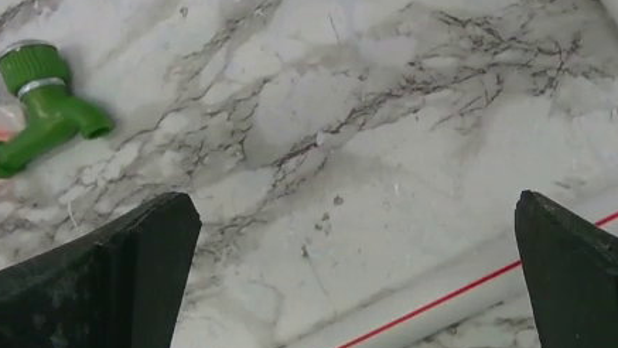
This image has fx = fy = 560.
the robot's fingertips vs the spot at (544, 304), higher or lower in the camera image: higher
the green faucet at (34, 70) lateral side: left
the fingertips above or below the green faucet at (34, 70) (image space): below
